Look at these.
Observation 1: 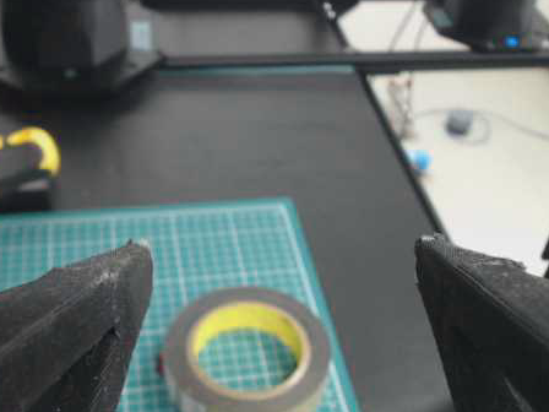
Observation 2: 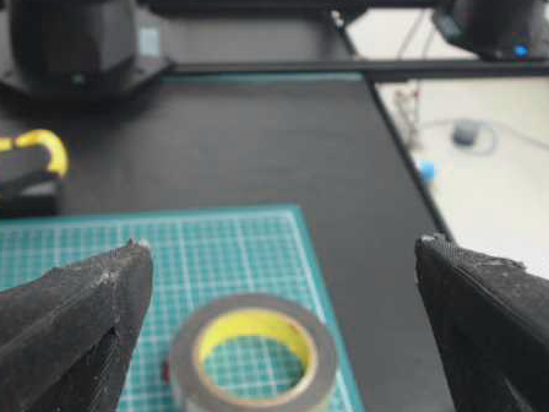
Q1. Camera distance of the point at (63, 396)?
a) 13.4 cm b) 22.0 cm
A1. a) 13.4 cm

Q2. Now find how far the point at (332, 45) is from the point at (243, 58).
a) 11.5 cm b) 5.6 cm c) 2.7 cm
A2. a) 11.5 cm

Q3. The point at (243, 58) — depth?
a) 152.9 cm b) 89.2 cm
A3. b) 89.2 cm

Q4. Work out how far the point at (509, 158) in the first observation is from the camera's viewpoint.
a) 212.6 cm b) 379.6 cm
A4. a) 212.6 cm

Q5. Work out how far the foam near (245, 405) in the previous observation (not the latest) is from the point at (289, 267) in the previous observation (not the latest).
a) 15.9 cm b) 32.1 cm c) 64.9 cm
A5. a) 15.9 cm

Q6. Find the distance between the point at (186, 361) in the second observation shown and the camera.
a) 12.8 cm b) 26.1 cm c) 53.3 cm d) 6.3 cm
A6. c) 53.3 cm

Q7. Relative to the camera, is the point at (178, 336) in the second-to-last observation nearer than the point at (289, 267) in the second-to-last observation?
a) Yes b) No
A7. a) Yes

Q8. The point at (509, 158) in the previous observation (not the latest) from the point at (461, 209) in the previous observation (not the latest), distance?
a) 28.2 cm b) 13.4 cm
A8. a) 28.2 cm

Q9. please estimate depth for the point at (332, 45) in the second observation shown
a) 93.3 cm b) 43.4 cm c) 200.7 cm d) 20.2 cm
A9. a) 93.3 cm

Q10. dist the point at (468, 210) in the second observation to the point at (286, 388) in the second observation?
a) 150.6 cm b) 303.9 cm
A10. a) 150.6 cm

